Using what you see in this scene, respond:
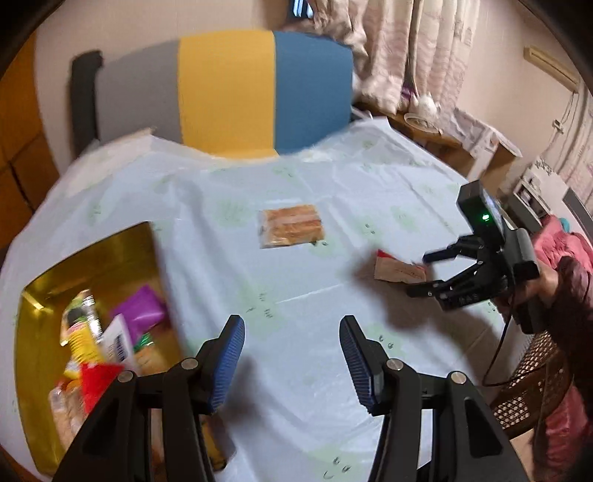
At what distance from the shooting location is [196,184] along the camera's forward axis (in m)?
0.364

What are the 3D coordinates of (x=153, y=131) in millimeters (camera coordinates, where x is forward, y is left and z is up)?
(659, 534, 490)

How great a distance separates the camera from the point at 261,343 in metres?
0.219

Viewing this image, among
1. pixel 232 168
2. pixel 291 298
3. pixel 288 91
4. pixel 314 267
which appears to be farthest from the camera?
pixel 288 91

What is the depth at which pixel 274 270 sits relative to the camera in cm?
27.9

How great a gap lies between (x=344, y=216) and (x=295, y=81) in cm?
74.9

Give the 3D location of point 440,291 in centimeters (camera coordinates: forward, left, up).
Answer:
(21.4, -16.7, -3.7)

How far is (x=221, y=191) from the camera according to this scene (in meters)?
0.360

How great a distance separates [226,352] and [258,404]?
14.1 cm

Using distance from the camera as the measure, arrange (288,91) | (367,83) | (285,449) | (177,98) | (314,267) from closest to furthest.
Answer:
(285,449) < (314,267) < (177,98) < (288,91) < (367,83)

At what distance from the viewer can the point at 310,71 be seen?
70.6cm

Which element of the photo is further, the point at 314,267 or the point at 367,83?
the point at 367,83

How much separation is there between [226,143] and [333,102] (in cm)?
50.3

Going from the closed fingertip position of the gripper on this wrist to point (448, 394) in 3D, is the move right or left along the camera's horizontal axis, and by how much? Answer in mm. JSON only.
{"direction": "right", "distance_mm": 51}

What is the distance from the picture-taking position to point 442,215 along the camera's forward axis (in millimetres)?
424

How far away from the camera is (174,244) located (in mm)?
283

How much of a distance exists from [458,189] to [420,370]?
579 mm

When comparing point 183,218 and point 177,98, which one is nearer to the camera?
point 183,218

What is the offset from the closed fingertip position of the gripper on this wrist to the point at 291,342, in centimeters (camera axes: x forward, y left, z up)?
(9.4, 0.0, -5.2)

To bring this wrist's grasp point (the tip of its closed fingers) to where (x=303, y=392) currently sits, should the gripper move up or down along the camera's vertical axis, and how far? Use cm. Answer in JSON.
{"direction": "down", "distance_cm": 9.4}

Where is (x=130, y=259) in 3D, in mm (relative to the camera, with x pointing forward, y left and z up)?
(255, 220, -1)

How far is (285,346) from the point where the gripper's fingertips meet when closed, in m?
0.106

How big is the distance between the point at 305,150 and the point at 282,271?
29.72 inches

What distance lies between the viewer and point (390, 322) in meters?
0.253

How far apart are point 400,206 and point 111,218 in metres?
0.547

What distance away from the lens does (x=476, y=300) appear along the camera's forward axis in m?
0.177

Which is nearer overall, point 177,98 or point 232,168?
point 232,168
